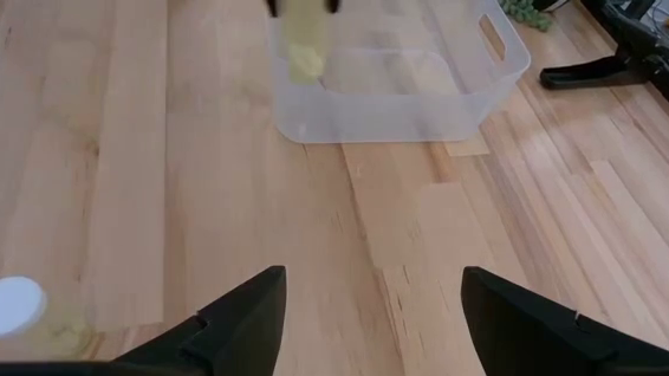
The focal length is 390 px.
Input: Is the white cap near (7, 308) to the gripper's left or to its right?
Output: left
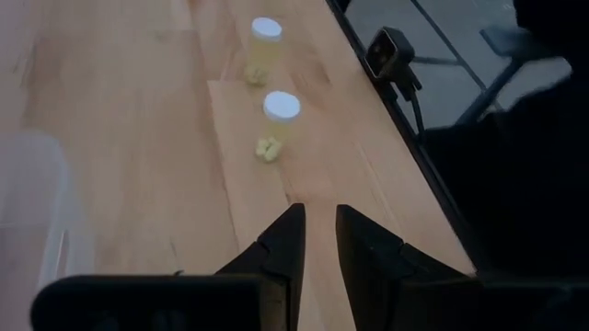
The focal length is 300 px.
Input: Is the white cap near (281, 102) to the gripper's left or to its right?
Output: left
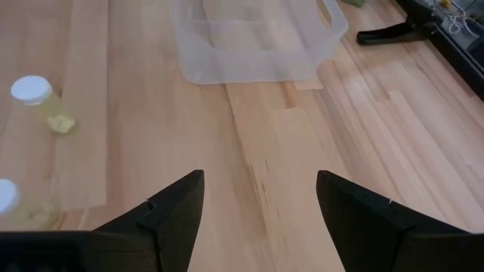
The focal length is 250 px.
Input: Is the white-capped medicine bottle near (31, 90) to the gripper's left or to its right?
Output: left
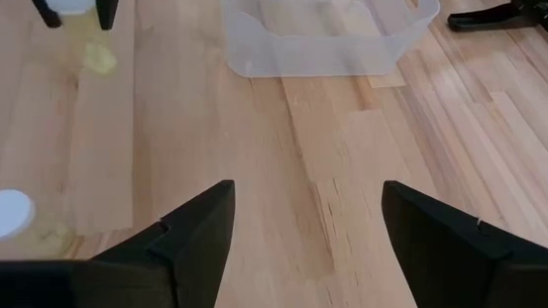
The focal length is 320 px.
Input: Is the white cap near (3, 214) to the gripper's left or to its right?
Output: left
